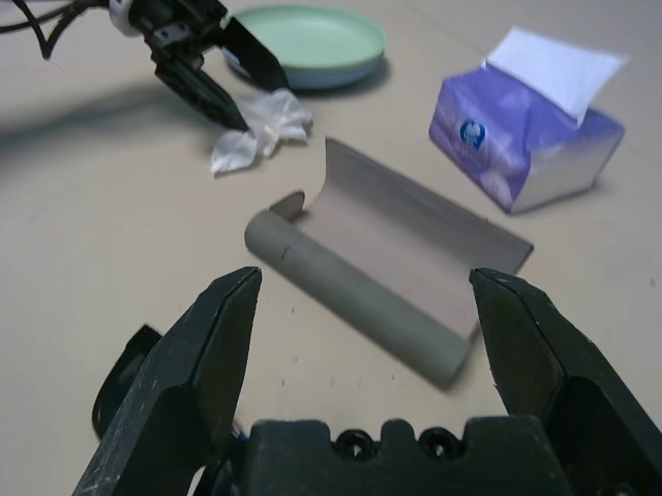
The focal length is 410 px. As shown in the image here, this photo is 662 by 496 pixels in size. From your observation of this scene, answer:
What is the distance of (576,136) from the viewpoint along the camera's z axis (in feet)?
0.976

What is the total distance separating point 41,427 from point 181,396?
164mm

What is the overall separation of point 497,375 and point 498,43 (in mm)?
608

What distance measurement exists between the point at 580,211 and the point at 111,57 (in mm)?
484

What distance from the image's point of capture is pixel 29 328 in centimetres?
21.9

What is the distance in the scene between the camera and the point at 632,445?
0.063 m

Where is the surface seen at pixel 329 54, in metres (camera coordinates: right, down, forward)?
(0.003, -0.226, 0.480)

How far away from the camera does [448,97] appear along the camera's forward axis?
347 mm

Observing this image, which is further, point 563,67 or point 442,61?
point 442,61

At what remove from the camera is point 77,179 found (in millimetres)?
302

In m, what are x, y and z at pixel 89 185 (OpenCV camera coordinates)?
(-0.174, -0.045, 0.299)

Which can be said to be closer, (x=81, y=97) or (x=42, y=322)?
(x=42, y=322)

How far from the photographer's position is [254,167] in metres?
0.333

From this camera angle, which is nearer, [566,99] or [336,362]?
[336,362]

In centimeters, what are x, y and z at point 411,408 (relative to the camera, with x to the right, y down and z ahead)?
(4.4, 8.5, 21.1)

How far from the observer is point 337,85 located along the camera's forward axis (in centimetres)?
42.1

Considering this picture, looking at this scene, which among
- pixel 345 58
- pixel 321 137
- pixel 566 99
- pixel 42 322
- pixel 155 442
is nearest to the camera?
pixel 155 442

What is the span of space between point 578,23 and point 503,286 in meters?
0.790

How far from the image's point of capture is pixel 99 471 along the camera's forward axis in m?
0.061

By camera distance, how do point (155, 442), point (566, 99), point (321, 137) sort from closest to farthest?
point (155, 442)
point (566, 99)
point (321, 137)

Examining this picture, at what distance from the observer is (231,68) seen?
0.444 metres

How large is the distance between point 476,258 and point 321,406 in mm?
135

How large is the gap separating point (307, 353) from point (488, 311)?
0.135 m
